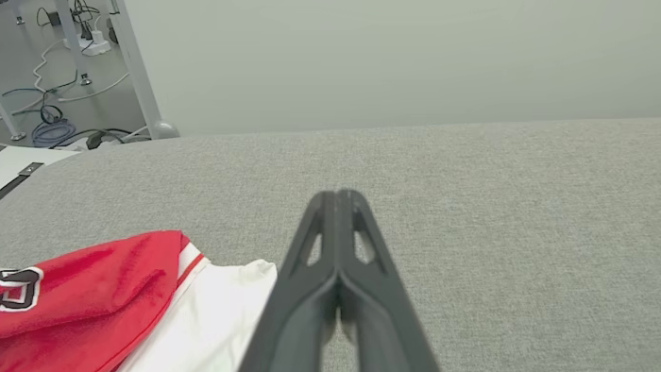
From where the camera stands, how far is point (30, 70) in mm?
1653

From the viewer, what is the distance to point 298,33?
0.63 m

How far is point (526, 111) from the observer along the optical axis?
0.68 metres

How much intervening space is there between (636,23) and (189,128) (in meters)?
0.66

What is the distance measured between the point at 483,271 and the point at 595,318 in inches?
2.53

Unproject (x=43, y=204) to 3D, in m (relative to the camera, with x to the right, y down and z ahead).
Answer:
(-0.255, 0.016, 0.401)

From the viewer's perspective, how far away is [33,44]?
1882 mm

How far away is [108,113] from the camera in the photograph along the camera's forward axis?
1.35m

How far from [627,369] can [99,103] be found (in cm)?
149.9

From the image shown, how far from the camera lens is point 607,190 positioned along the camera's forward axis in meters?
0.34

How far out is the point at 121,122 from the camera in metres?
1.29

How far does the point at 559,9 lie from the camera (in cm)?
58.5

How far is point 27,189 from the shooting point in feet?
1.43

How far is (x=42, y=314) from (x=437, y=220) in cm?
24.6

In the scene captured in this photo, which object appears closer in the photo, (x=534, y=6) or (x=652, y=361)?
(x=652, y=361)

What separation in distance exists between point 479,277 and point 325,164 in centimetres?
16.9

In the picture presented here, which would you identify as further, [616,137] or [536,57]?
[536,57]

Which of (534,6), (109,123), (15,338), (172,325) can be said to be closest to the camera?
(15,338)

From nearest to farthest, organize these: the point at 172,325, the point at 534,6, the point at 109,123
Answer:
the point at 172,325, the point at 534,6, the point at 109,123

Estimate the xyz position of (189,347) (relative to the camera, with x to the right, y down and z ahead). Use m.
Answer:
(-0.079, 0.091, 0.258)

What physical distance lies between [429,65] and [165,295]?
500mm

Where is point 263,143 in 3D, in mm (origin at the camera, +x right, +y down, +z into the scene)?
(-67, -43, 460)

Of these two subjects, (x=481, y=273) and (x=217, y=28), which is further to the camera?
(x=217, y=28)
